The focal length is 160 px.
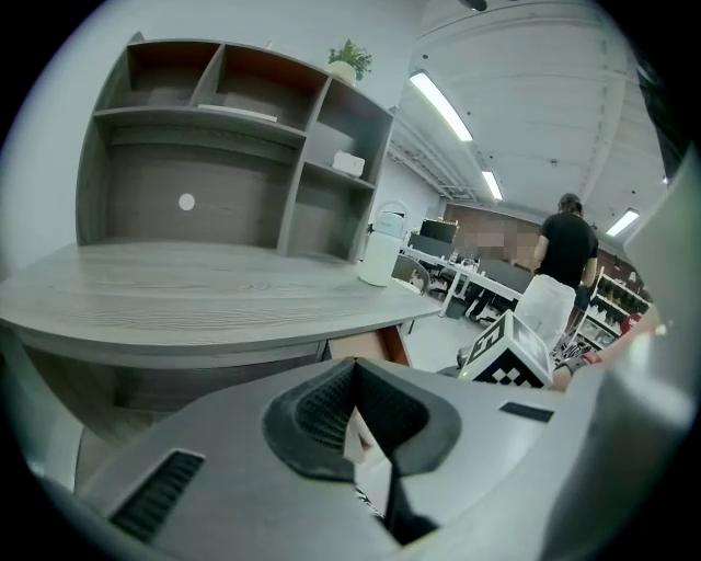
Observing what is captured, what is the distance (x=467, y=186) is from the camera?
11.316 feet

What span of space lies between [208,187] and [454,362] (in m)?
2.02

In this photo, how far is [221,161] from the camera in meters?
0.33

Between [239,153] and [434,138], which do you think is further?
[434,138]

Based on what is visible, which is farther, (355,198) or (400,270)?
(400,270)

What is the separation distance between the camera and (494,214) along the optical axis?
3.63 m

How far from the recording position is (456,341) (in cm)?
170.8

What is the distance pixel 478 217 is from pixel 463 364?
5.56m

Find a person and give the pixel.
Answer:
[569, 247]

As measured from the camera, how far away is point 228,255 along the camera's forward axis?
338 millimetres

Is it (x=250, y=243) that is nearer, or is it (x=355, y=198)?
(x=250, y=243)

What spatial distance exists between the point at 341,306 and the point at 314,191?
434 mm

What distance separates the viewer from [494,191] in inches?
101.48

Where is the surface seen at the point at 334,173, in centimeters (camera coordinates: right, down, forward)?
(-4.8, -29.9, 42.0)

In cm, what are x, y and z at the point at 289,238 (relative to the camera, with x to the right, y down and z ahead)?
(-21.0, -13.9, 53.3)

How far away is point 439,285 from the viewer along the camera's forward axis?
150.84 inches

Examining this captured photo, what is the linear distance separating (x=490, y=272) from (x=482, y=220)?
3.49 meters

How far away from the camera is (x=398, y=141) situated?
276.7cm
